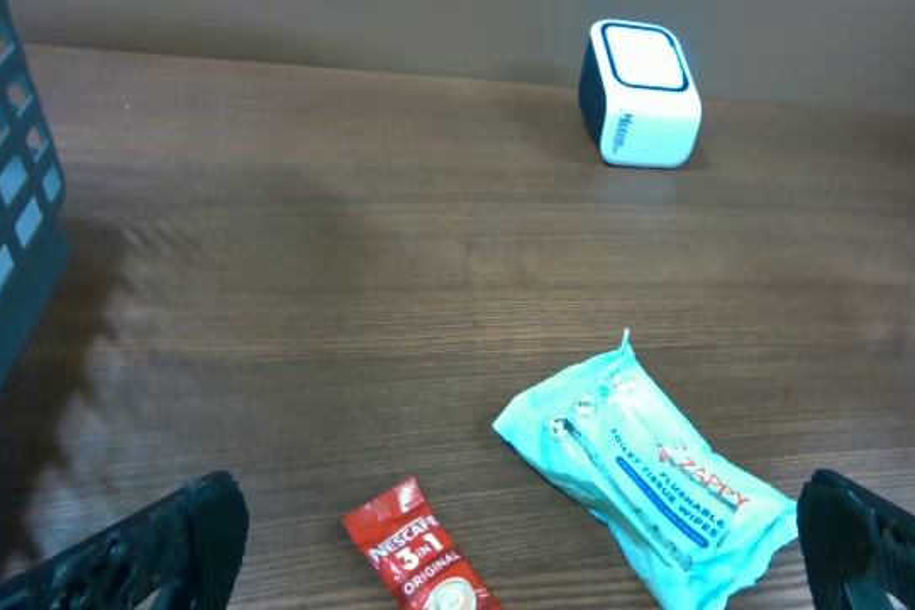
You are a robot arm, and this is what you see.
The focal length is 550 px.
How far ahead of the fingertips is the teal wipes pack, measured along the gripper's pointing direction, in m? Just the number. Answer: 0.109
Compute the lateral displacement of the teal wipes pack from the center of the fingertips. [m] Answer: right by 0.055
